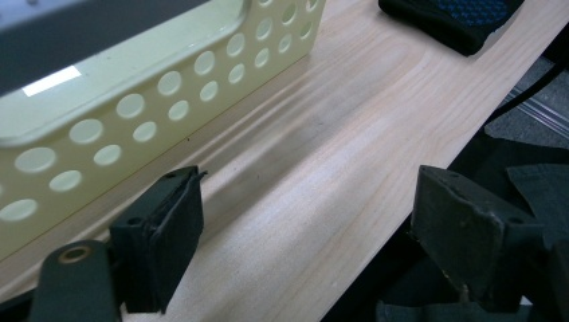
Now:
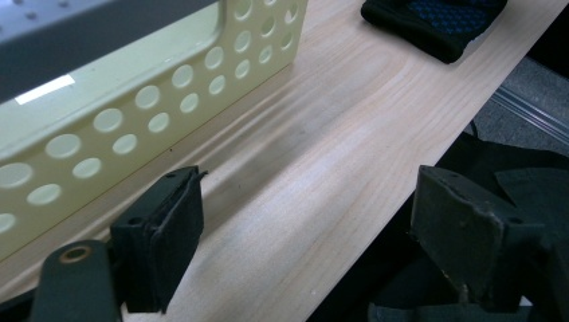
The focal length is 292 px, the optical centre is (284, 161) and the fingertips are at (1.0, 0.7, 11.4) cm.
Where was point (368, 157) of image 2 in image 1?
[387, 149]
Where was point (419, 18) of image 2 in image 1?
[438, 9]
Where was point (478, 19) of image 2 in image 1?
[499, 10]
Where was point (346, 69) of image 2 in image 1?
[364, 60]
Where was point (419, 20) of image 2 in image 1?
[438, 11]
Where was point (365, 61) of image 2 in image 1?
[383, 52]
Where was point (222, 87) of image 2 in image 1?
[241, 76]
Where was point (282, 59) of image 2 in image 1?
[300, 49]
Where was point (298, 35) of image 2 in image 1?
[317, 25]
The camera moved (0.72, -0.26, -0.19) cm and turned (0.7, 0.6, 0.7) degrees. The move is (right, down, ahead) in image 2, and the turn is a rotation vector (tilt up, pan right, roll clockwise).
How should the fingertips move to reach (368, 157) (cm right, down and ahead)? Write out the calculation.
Same point in image 1: (387, 149)
Lens distortion: small
Without the rotation = (387, 149) rotated by (-0.7, -0.6, -0.7) degrees = (383, 151)
Parallax in x = 383 - 368 = 15 px
Pixels from centre = 383 - 284 = 99 px
Depth = (focal length × move right - pixels from centre × move ahead) / parallax = (292 × 0.72 - 99 × (-0.19)) / 15 = (210.24 - (-18.81)) / 15 = 229.05 / 15 = 15.3 cm
Right of the camera = (x - centre x) × depth / focal length = (368 - 284) × 15.3 / 292 = 4.4 cm
Down from the camera = (y - centre y) × depth / focal length = (157 - 161) × 15.3 / 292 = -0.2 cm
Offset = (right, down, depth) - fingertips = (4.4, -0.2, 15.3) - (1.0, 0.7, 11.4) = (3.4, -0.9, 3.9) cm
If I closed now, would that point be between the fingertips? no
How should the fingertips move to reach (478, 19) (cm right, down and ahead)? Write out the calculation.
Same point in image 1: (499, 10)
Lens distortion: small
Without the rotation = (499, 10) rotated by (-0.7, -0.6, -0.7) degrees = (491, 13)
Parallax in x = 491 - 478 = 13 px
Pixels from centre = 491 - 284 = 207 px
Depth = (focal length × move right - pixels from centre × move ahead) / parallax = (292 × 0.72 - 207 × (-0.19)) / 13 = (210.24 - (-39.33)) / 13 = 249.57 / 13 = 19.2 cm
Right of the camera ≈ 12.9 cm
Down from the camera ≈ -9.4 cm
Offset = (right, down, depth) - fingertips = (12.9, -9.4, 19.2) - (1.0, 0.7, 11.4) = (11.9, -10.1, 7.8) cm
If I closed now, would that point be between the fingertips? no
